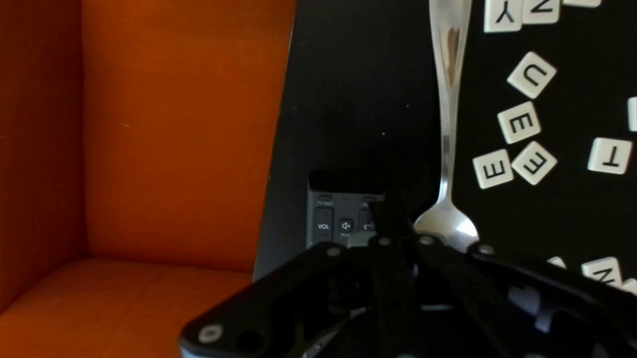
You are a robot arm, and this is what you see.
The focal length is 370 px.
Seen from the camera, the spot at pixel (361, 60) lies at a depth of 0.21 m.
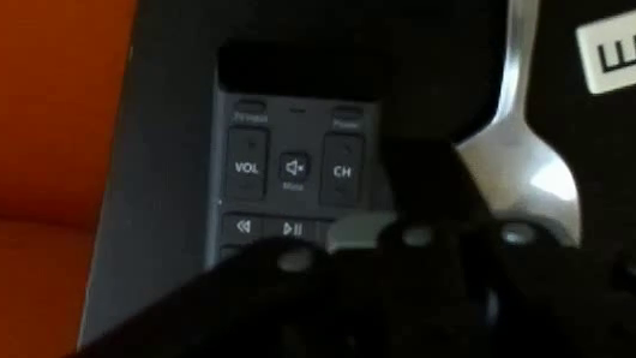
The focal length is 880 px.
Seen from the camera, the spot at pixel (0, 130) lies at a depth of 0.70 m.
